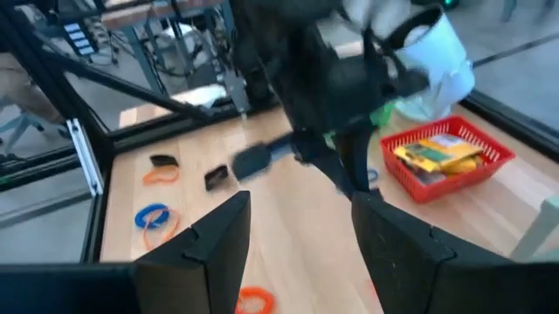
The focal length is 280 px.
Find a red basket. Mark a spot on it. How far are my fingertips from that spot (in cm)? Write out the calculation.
Where the fingertips would meet: at (305, 204), depth: about 10.9 cm
Red basket: at (452, 126), depth: about 47.6 cm
Ahead = object depth - fingertip depth = 47.6 - 10.9 = 36.7 cm
Right of the fingertips: about 28.5 cm
Down from the fingertips: about -6.9 cm
Distance = sqrt(ahead^2 + right^2 + down^2) = sqrt(36.7^2 + 28.5^2 + (-6.9)^2) = 47.0 cm
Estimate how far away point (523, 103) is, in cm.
177.5
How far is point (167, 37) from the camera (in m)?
2.897
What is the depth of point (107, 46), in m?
1.718
